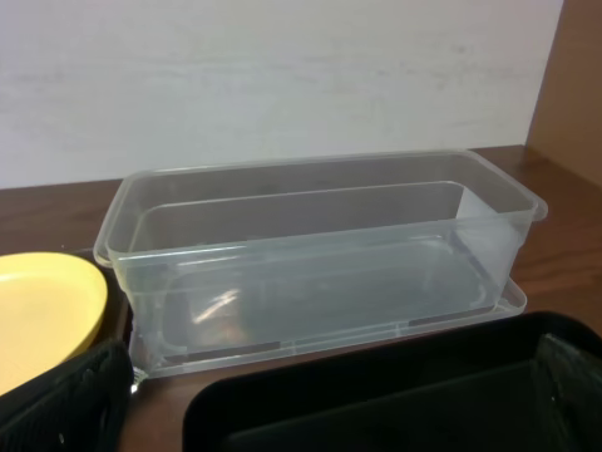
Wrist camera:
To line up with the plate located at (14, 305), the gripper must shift left.
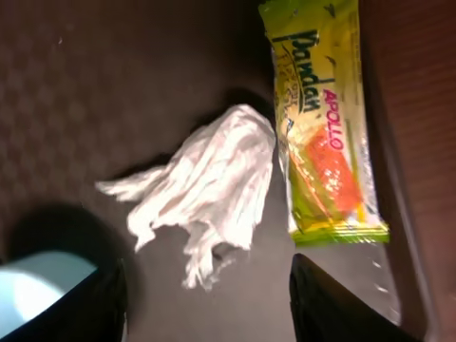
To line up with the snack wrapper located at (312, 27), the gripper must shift right.
